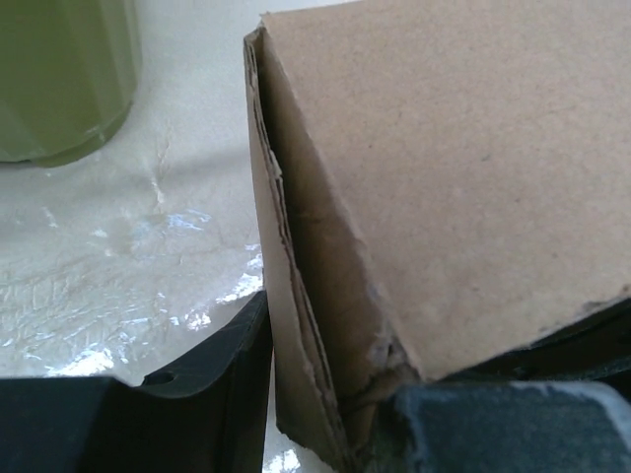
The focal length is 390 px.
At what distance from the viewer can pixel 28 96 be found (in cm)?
14.9

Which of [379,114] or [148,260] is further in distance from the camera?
[148,260]

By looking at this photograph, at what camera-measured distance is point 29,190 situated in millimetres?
206

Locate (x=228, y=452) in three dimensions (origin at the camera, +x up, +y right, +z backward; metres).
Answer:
(-0.039, -0.017, -0.070)

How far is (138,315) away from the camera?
0.204 meters

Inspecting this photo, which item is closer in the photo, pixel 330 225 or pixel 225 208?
pixel 330 225

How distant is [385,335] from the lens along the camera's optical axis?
0.201 ft

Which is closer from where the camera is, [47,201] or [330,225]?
[330,225]

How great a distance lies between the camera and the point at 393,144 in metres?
0.072

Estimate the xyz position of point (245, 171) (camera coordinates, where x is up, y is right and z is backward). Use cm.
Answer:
(4.3, -4.8, -24.5)

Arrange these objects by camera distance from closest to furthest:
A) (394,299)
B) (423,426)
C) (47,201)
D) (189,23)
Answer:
(423,426), (394,299), (47,201), (189,23)

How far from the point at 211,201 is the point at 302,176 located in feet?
0.552

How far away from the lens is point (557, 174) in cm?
7.1

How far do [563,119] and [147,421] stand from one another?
0.087 metres

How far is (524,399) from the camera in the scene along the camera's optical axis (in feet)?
0.106

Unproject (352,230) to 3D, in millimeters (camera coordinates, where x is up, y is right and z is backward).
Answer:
(2, 5, -65)

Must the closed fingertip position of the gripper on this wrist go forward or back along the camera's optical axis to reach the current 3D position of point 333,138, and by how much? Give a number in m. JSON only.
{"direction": "back", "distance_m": 0.076}

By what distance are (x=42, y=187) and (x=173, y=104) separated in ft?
0.293

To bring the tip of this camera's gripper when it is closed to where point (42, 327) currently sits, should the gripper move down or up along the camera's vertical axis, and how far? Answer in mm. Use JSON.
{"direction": "down", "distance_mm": 20}

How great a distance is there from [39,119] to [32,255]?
2.93 inches

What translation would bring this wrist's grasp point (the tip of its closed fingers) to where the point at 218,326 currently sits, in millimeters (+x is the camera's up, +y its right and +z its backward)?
(-24, -50, -66)

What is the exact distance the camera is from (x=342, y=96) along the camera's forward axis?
0.076 m

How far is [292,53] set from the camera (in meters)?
0.079

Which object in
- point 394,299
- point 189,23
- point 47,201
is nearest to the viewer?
point 394,299

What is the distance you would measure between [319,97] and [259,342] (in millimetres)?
66

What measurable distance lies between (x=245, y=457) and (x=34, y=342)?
15.9 cm

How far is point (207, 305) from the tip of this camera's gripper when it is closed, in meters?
0.089
